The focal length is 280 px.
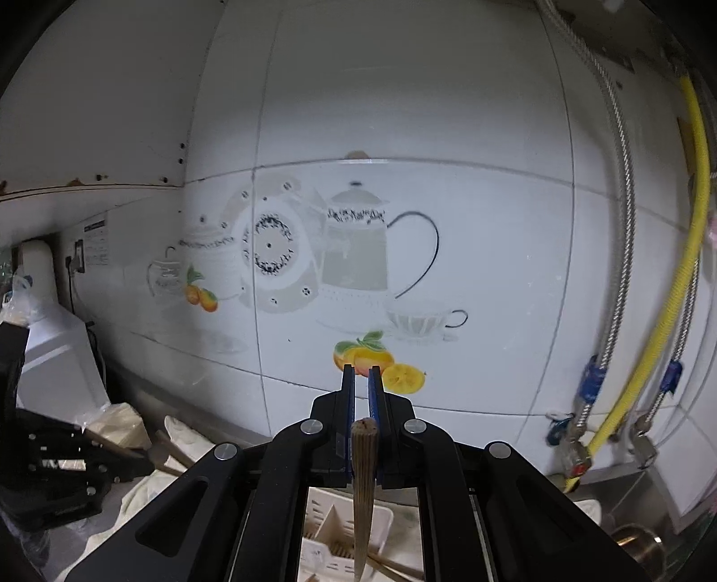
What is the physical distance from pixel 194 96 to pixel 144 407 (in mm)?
579

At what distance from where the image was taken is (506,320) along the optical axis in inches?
9.34

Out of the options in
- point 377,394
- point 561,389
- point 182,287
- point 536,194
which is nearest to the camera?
point 377,394

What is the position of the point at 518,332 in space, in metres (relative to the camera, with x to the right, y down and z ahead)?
(0.157, 0.028, 0.237)

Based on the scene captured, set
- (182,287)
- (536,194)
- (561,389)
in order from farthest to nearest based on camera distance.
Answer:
(182,287) > (561,389) > (536,194)

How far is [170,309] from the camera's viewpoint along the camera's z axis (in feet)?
1.16

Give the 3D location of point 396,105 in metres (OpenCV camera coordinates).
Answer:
(0.037, -0.190, 0.211)

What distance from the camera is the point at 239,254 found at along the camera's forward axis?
0.29m

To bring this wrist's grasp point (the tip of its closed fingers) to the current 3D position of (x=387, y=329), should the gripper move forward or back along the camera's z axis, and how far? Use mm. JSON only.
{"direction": "forward", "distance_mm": 142}

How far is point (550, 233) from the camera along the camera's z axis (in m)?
0.20

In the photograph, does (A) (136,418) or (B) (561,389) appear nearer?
(B) (561,389)

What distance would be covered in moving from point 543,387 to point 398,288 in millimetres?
197

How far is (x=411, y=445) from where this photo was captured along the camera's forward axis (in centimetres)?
7.3

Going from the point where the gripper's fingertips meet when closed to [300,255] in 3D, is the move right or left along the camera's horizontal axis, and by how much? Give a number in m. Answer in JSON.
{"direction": "left", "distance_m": 0.059}

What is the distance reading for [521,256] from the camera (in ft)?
0.72

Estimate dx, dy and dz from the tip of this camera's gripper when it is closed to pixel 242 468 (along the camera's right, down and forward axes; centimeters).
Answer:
(-3.2, 0.8, -6.9)

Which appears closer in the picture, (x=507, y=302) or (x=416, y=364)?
(x=507, y=302)

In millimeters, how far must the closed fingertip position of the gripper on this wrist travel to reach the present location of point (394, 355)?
152

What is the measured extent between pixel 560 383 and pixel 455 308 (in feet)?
0.51

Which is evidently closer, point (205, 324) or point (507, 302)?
point (507, 302)

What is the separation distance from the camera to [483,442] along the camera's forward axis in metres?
0.28

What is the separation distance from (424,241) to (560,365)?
0.649ft

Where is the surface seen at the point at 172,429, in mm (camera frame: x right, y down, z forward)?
(-318, 216, 361)

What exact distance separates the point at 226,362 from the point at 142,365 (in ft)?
0.90

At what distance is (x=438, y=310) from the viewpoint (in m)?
0.25

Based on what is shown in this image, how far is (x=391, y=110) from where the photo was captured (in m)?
0.21

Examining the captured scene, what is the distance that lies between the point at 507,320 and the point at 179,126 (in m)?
0.46
